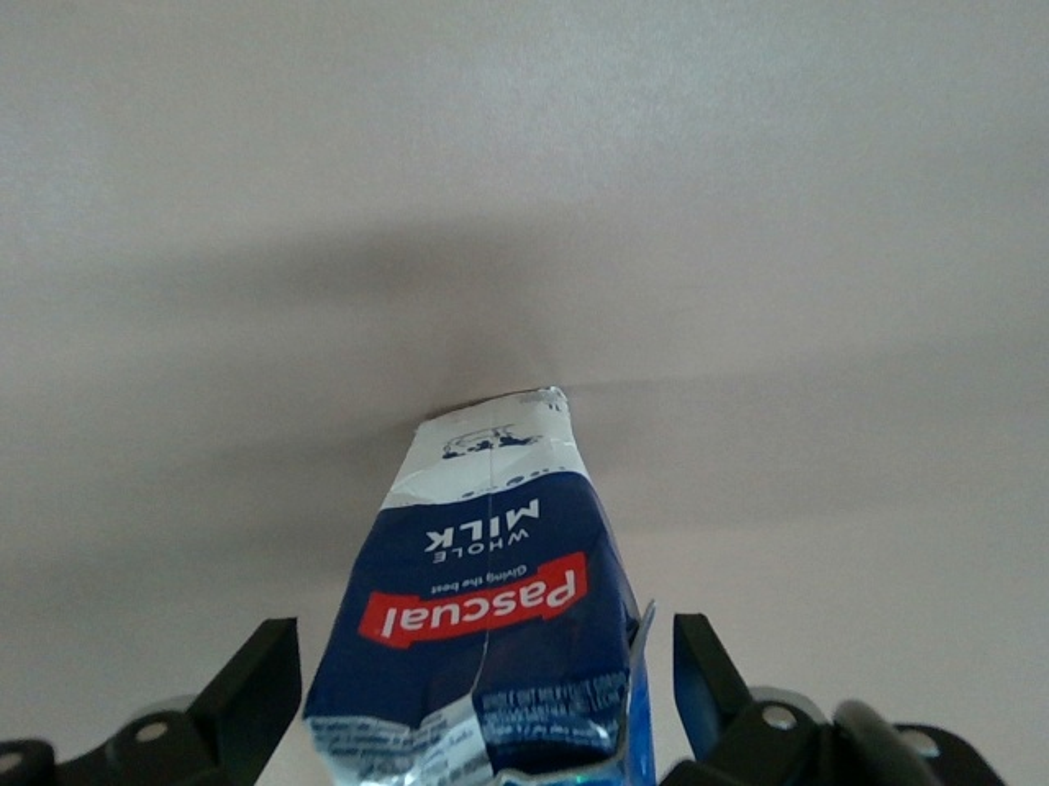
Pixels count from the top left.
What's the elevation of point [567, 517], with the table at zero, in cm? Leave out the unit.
13.3
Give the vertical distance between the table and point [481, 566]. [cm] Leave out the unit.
14.8
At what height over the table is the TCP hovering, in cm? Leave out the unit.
15.7
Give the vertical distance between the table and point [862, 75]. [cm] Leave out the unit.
0.0
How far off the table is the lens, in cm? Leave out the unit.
29.0
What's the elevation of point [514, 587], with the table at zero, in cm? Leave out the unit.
16.0
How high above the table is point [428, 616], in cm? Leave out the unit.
16.5
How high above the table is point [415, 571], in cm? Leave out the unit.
14.4
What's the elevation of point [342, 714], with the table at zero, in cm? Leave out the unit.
19.5
